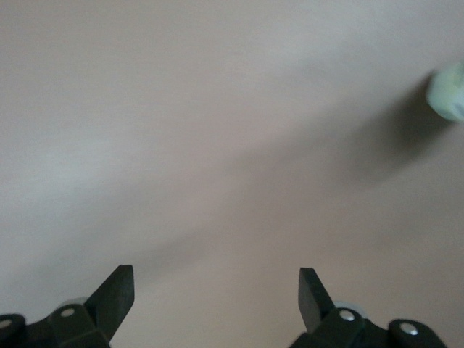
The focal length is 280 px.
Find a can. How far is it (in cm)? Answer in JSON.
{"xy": [447, 90], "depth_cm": 32.0}
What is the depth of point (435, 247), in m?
0.40
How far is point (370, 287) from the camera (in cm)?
40.3
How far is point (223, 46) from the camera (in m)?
0.33
